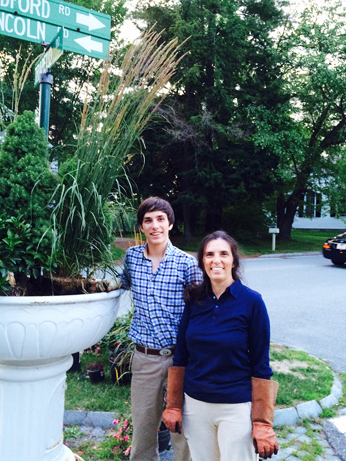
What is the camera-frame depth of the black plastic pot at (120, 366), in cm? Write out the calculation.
Opposite edges: (119, 349), (121, 385)
Physical size across the view: about 32.2 cm
Size in pixels = sqrt((121 - 119)^2 + (385 - 349)^2) = 36 px
Focal length: about 400 px
Depth = focal length * physical size / size in pixels = 400 * 32.2 / 36 = 357.8 cm
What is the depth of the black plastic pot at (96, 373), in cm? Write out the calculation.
Opposite edges: (95, 361), (95, 383)
Physical size across the view: about 18.8 cm
Size in pixels = 383 - 361 = 22 px
Depth = focal length * physical size / size in pixels = 400 * 18.8 / 22 = 341.8 cm
